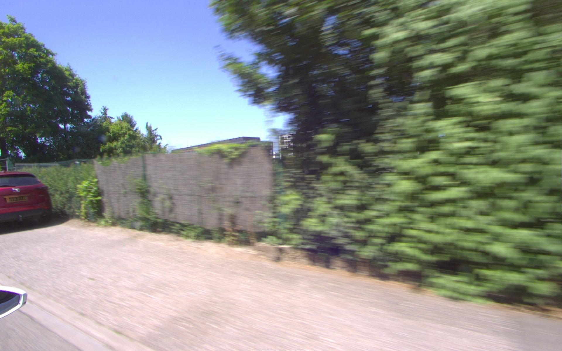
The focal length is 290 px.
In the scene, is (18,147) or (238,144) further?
(18,147)

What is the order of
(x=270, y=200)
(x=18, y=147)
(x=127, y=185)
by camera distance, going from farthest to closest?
(x=18, y=147), (x=127, y=185), (x=270, y=200)

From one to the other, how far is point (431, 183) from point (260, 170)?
2.62m

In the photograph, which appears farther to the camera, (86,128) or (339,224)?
(86,128)

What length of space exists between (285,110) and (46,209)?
8683mm

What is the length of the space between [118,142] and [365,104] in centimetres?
3175

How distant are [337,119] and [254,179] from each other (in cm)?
187

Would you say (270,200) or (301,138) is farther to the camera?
(270,200)

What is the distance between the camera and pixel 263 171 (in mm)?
4789

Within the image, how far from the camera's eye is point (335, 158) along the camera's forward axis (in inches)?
149

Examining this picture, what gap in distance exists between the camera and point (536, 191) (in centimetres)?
263

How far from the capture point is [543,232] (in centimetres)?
270

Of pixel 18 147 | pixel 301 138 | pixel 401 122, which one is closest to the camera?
pixel 401 122

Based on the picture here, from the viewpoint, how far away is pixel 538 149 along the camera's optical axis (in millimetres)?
2559

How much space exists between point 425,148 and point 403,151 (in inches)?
8.7

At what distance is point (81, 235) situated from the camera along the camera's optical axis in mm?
7081

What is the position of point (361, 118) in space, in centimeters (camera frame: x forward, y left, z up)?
(355, -99, 73)

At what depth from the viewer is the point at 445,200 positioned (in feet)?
9.74

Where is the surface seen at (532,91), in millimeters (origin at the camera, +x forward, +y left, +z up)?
(2575, -2253, 772)

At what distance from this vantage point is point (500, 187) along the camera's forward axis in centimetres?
283

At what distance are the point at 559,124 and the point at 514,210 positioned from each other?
888 mm

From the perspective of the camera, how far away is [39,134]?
80.8 ft

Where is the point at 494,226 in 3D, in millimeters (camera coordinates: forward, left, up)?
(2819, -2092, -432)
